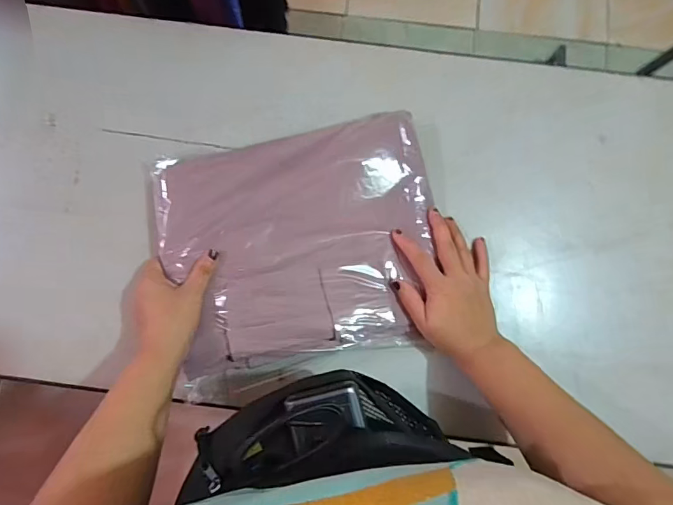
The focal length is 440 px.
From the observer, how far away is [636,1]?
1318mm

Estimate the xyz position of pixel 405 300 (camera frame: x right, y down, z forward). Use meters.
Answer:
(0.073, 0.051, 0.484)

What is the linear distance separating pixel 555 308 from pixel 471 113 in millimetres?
246

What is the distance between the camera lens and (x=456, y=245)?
1.646 ft

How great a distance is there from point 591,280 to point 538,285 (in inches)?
2.50

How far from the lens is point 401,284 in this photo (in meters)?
0.49

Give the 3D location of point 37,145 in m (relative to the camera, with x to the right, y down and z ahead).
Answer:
(-0.354, -0.127, 0.498)

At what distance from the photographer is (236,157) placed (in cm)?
48.6

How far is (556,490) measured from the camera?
21.1cm

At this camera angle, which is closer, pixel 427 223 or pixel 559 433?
pixel 559 433

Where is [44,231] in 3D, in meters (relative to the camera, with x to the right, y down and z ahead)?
(-0.341, -0.024, 0.493)

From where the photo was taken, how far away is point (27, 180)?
1.618 feet

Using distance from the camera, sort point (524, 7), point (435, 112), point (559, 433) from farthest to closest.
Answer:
point (524, 7), point (435, 112), point (559, 433)

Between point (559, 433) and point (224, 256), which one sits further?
point (224, 256)

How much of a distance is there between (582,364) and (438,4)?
1.18m

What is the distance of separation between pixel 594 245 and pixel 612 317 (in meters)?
0.08

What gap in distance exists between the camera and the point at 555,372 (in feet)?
1.67

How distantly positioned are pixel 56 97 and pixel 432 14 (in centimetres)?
115.5

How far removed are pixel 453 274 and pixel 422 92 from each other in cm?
22.5

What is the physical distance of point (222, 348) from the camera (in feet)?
1.47

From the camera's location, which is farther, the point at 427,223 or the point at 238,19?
the point at 238,19

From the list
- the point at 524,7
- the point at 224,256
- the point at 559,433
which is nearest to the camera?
the point at 559,433

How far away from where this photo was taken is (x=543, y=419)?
0.40 m
